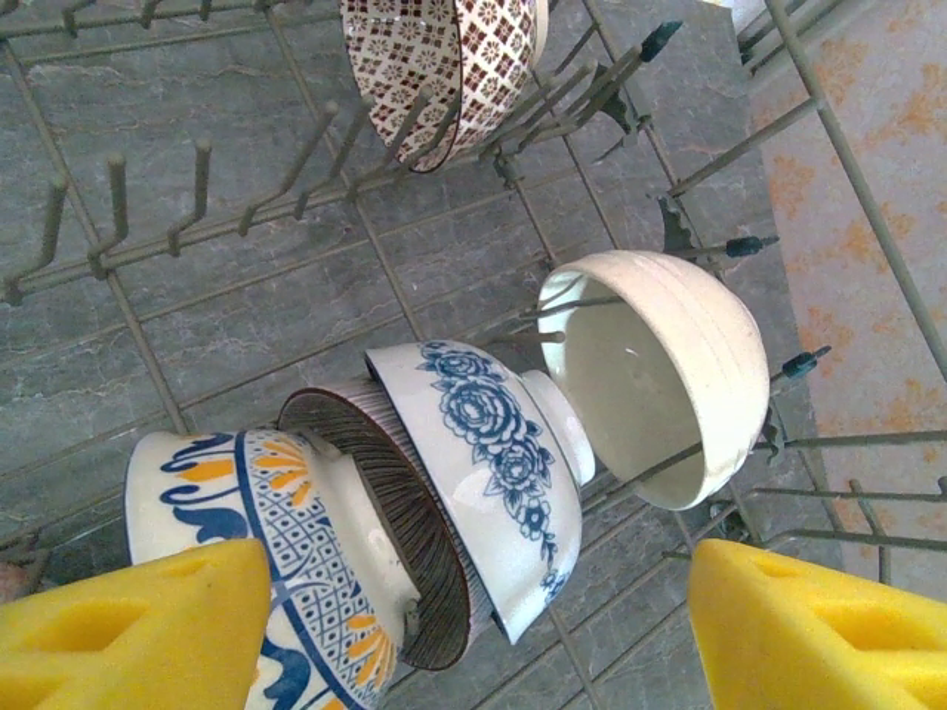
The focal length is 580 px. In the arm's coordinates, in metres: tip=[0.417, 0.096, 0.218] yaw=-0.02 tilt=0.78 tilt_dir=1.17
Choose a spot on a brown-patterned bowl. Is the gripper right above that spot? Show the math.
Brown-patterned bowl: at (471, 48)
Going straight down, the gripper lands at: (380, 537)
Gap right in the picture ~ 0.019 m
Gap up in the picture ~ 0.160 m
Picture right, in the arm's axes = (cos(yaw), sin(yaw)) = (cos(-0.02), sin(-0.02)) = (1.000, -0.020)
Picture up, in the arm's axes = (-sin(yaw), cos(yaw)) = (0.020, 1.000)
Move = gap right * picture right + gap up * picture up = 0.019 * (1.000, -0.020) + 0.160 * (0.020, 1.000) = (0.022, 0.160) m
Target = tip + move = (0.417, 0.096) + (0.022, 0.160) = (0.439, 0.256) m
Length of the move = sqrt(0.022**2 + 0.160**2) = 0.162 m
Lined up (within 0.02 m)? 0.162 >= 0.02, so no
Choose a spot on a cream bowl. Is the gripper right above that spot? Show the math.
Cream bowl: at (653, 306)
Going straight down, the gripper lands at: (380, 537)
Gap right in the picture ~ 0.090 m
Gap up in the picture ~ 0.077 m
Picture right, in the arm's axes = (cos(yaw), sin(yaw)) = (cos(-0.02), sin(-0.02)) = (1.000, -0.020)
Picture up, in the arm's axes = (-sin(yaw), cos(yaw)) = (0.020, 1.000)
Move = gap right * picture right + gap up * picture up = 0.090 * (1.000, -0.020) + 0.077 * (0.020, 1.000) = (0.092, 0.075) m
Target = tip + move = (0.417, 0.096) + (0.092, 0.075) = (0.509, 0.171) m
Length of the move = sqrt(0.092**2 + 0.075**2) = 0.119 m
Lined up (within 0.02 m)? 0.119 >= 0.02, so no
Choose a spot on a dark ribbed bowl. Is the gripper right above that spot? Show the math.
Dark ribbed bowl: at (352, 414)
Going straight down, the gripper lands at: (380, 537)
Gap right in the picture ~ -0.009 m
Gap up in the picture ~ 0.038 m
Picture right, in the arm's axes = (cos(yaw), sin(yaw)) = (cos(-0.02), sin(-0.02)) = (1.000, -0.020)
Picture up, in the arm's axes = (-sin(yaw), cos(yaw)) = (0.020, 1.000)
Move = gap right * picture right + gap up * picture up = -0.009 * (1.000, -0.020) + 0.038 * (0.020, 1.000) = (-0.008, 0.038) m
Target = tip + move = (0.417, 0.096) + (-0.008, 0.038) = (0.409, 0.134) m
Length of the move = sqrt((-0.008)**2 + 0.038**2) = 0.039 m
Lined up (within 0.02 m)? 0.039 >= 0.02, so no
